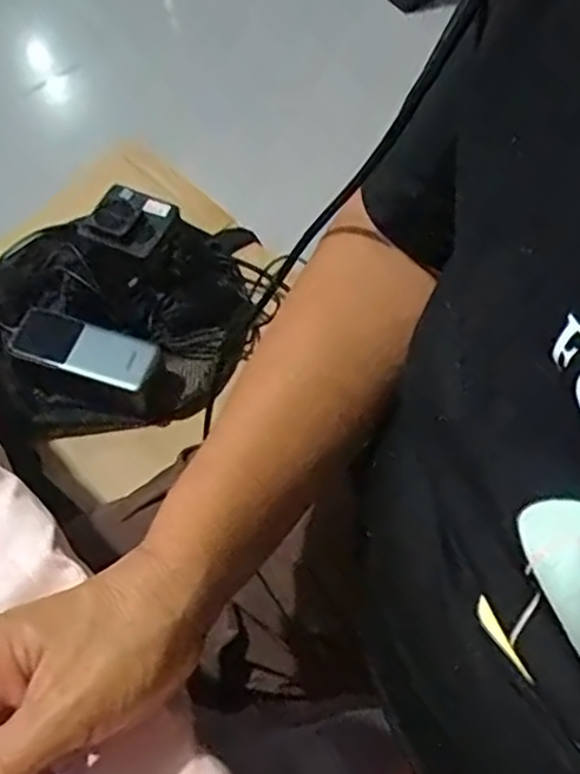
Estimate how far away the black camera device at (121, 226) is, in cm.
70.2
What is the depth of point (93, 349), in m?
0.634
